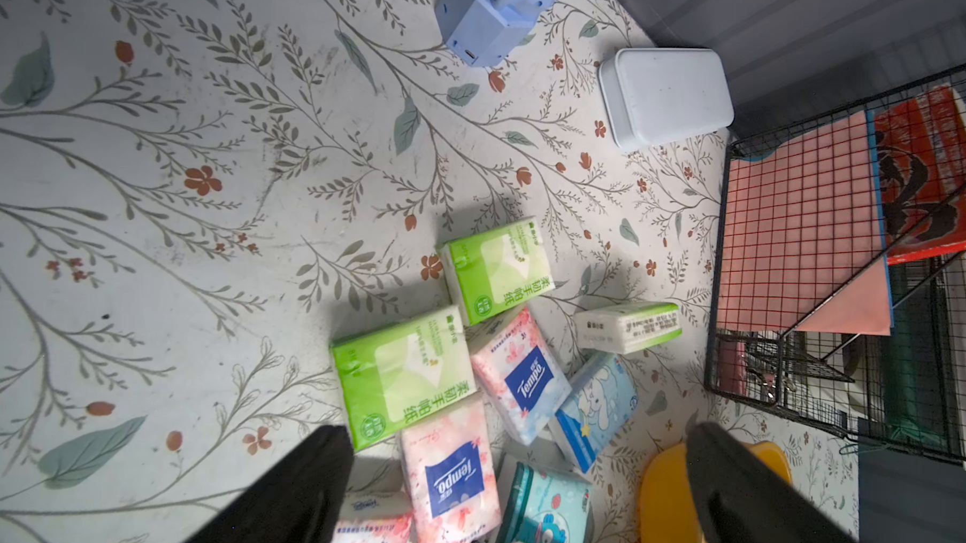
(1) Do the gripper's fingertips sit more than 7 centimeters away from the green packet near (404, 366), measured in a straight line? Yes or no?
Solution: Yes.
(2) Considering only the image's vertical axis, to reach the green packet near (404, 366), which way does the pink packet near (447, 455) need to move?
Solution: Up.
(3) Is the pink packet near (447, 455) to the right of the gripper? Yes or no?
Solution: No.
(4) gripper goes 10 centimeters forward, fingertips past the pink packet near (447, 455)? Yes or no?
Solution: Yes.
